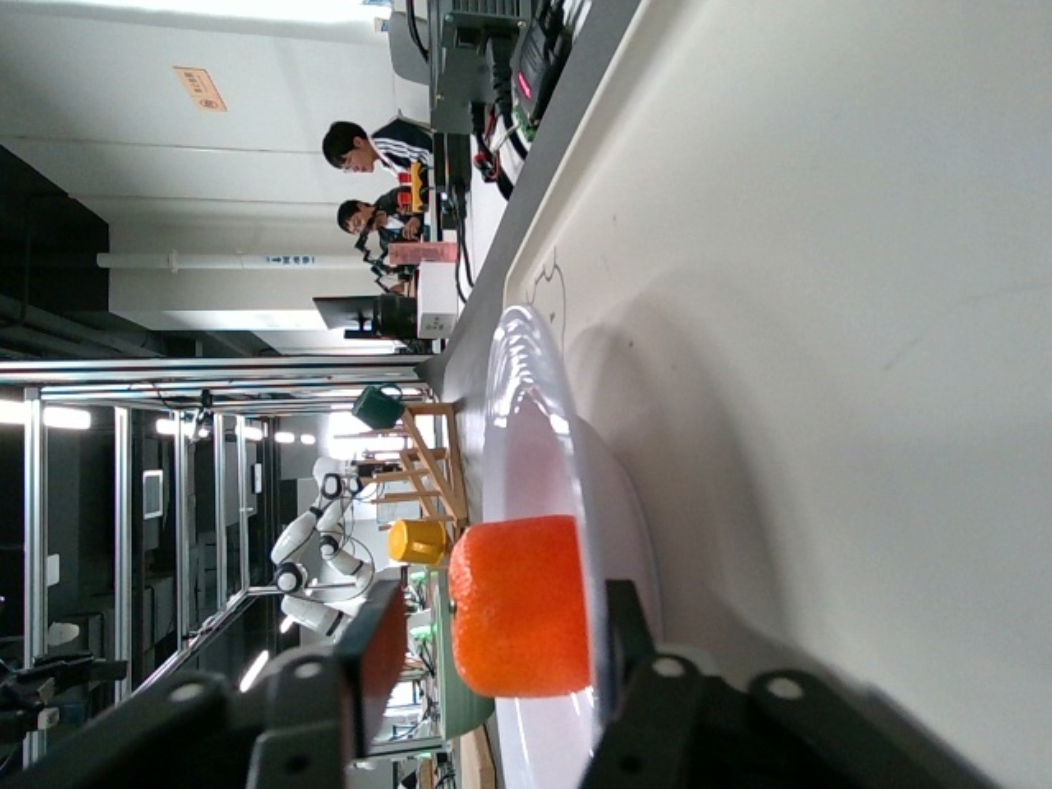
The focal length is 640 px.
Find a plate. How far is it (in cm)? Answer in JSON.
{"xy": [549, 464], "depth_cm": 28.6}
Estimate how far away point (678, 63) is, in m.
0.173
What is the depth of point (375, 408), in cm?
112.0
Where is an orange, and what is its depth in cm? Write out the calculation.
Pixel: (516, 587)
Opposite edges: (511, 521), (523, 695)
Apparent span = √((523 - 511)² + (695 - 521)²) = 174 px
Real span ≈ 5.8 cm
Distance from the camera = focal length · real span / apparent span = 640 · 5.8 / 174 = 21.3 cm
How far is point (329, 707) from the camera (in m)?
0.109
